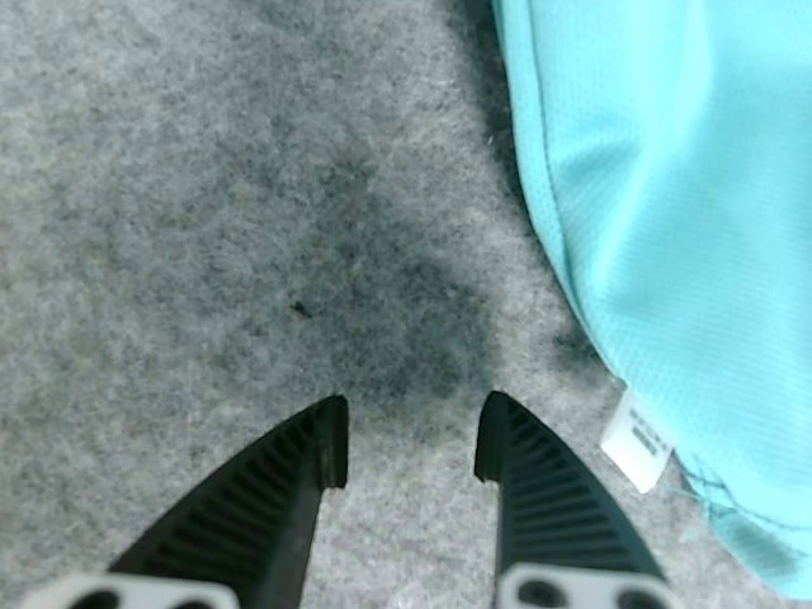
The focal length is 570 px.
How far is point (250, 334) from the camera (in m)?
0.13
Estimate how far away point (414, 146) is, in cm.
13.7
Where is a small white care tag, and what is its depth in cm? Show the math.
Position in the image: (633, 439)
Opposite edges: (613, 416), (661, 472)
Size in the image = √((661 − 613)² + (472 − 416)²) = 74 px
Actual size ≈ 1.7 cm
Depth = focal length × actual size / size in the image = 570 × 1.7 / 74 = 13.1 cm
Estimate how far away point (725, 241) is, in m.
0.14
